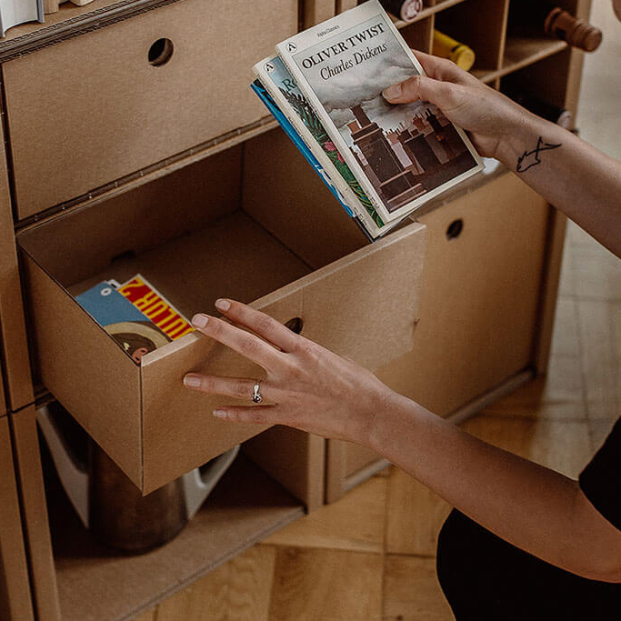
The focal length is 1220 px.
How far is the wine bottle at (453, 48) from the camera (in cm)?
158.5
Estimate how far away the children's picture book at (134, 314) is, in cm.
141.4
